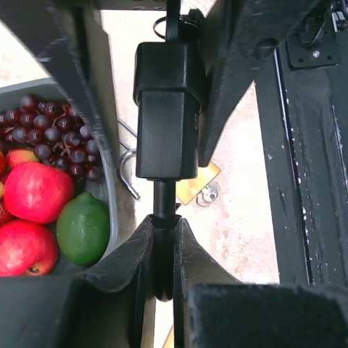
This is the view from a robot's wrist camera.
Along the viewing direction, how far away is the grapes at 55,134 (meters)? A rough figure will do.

0.35 meters

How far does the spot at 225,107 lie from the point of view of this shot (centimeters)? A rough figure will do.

12 centimeters

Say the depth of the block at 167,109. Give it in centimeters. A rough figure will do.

10 centimeters

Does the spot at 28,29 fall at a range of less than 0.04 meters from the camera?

nope

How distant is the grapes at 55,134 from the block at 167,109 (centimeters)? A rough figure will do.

29 centimeters

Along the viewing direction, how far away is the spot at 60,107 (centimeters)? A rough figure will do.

37 centimeters

